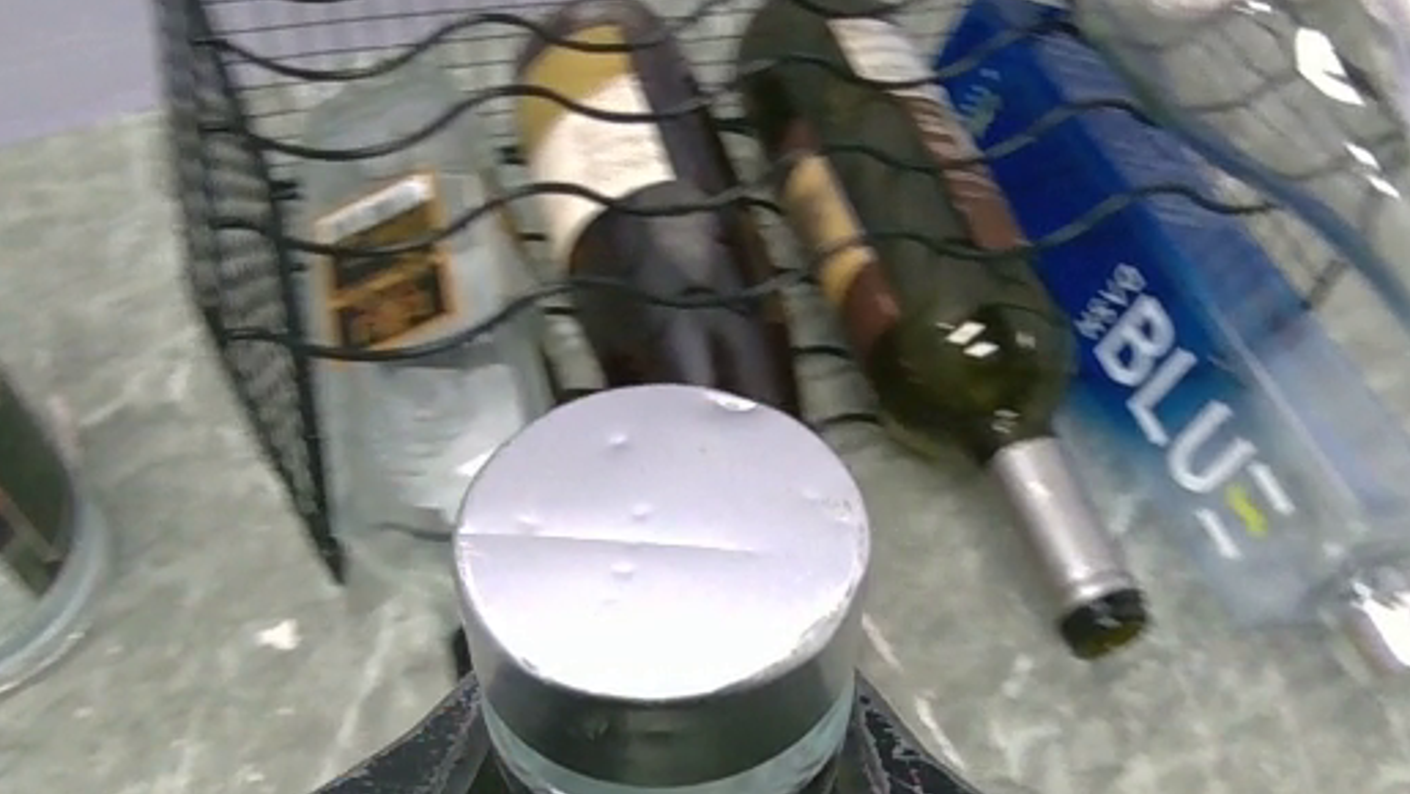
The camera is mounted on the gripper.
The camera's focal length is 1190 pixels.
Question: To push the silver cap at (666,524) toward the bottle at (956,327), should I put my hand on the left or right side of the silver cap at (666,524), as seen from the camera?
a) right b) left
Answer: b) left

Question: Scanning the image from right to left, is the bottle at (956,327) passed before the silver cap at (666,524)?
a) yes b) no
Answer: a) yes

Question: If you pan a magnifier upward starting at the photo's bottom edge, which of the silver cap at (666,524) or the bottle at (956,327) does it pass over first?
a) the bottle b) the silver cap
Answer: b) the silver cap

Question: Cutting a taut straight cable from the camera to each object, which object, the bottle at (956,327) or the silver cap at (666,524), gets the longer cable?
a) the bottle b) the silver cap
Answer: a) the bottle

